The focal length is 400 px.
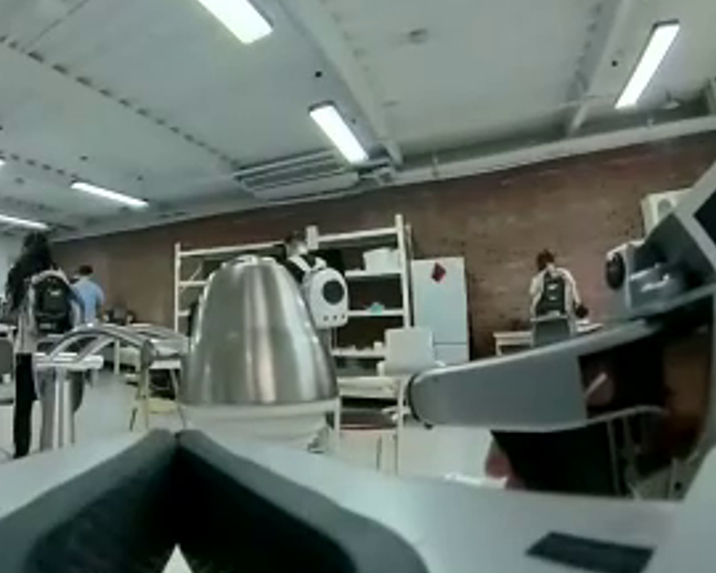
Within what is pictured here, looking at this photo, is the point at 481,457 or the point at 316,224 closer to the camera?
the point at 481,457

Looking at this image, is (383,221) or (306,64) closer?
(306,64)

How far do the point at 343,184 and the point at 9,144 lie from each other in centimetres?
385.5

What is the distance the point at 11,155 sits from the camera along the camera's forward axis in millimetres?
3054

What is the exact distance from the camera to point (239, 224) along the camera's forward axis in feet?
16.739

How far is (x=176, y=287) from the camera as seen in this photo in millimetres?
4596

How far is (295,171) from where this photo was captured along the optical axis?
4461 mm

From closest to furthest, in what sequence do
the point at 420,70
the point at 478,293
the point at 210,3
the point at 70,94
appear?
1. the point at 210,3
2. the point at 70,94
3. the point at 420,70
4. the point at 478,293

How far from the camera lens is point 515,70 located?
3.235 meters

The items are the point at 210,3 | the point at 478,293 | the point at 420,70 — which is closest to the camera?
the point at 210,3

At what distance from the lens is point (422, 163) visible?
4.637 meters

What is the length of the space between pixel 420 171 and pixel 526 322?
1.921 m

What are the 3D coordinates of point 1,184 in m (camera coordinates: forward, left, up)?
(3.422, 4.239, 1.201)

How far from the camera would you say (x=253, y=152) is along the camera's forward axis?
4182 millimetres

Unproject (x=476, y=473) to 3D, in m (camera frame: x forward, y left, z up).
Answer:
(2.625, -0.782, -1.136)

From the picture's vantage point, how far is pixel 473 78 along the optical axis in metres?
3.273

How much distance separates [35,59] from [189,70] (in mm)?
1159

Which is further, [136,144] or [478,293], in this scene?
[478,293]

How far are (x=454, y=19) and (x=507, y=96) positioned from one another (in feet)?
4.439

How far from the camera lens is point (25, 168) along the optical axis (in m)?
3.283

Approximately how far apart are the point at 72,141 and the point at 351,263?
330.1 centimetres

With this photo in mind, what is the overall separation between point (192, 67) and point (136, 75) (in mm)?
441

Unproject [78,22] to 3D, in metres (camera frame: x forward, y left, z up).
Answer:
(1.663, 1.535, 1.626)
